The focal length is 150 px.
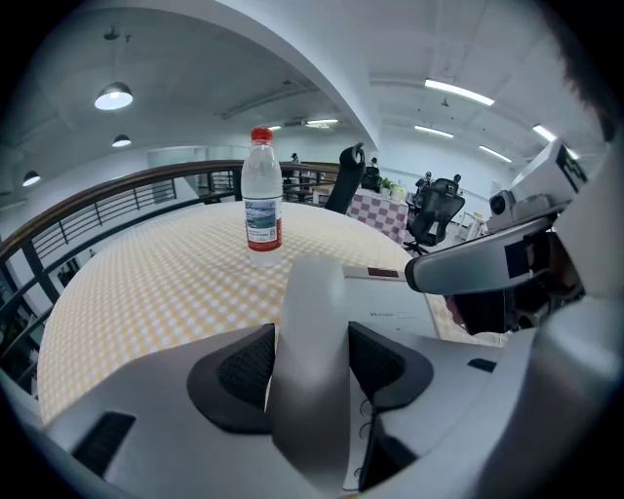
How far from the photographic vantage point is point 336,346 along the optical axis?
79 mm

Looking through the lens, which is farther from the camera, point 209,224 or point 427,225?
point 427,225

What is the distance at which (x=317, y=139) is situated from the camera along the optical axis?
516.5 cm

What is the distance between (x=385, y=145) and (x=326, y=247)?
655.0 centimetres

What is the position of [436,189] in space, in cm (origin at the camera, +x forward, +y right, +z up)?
(126.6, 137.3, 67.6)

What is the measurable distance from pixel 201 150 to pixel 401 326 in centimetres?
706.5

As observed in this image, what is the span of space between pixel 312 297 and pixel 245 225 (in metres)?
0.41

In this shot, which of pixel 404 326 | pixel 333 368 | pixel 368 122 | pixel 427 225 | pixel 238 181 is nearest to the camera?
pixel 333 368

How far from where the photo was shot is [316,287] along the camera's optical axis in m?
0.10

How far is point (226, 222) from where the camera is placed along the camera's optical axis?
1.465 feet

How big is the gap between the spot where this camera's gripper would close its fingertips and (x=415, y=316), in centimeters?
9.6

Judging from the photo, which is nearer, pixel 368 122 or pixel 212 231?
pixel 212 231

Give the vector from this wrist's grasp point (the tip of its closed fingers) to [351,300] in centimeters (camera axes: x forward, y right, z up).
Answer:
(2.3, 3.0, 0.6)

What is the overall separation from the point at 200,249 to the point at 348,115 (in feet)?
11.26

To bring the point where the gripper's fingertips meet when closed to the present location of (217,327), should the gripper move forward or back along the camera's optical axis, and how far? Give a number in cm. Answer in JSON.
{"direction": "forward", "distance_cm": 4.3}

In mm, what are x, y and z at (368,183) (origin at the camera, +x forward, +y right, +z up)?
(2813, 1180, 1405)

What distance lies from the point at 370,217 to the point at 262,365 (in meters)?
1.53

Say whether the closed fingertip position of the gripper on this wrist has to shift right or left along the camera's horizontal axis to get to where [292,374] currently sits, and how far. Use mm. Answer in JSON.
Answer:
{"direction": "left", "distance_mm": 19}

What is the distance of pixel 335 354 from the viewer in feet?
0.25

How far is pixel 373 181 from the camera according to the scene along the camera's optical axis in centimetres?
272.5

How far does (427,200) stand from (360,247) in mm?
1684

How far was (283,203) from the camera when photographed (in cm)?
72.0

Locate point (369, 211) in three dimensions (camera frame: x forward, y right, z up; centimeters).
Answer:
(138.9, 57.4, 39.8)

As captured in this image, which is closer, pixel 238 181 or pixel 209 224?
pixel 209 224

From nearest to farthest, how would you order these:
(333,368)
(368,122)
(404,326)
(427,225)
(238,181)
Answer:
(333,368), (404,326), (238,181), (427,225), (368,122)

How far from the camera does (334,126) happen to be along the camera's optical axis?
466.3 centimetres

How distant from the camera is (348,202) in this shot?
38.70 inches
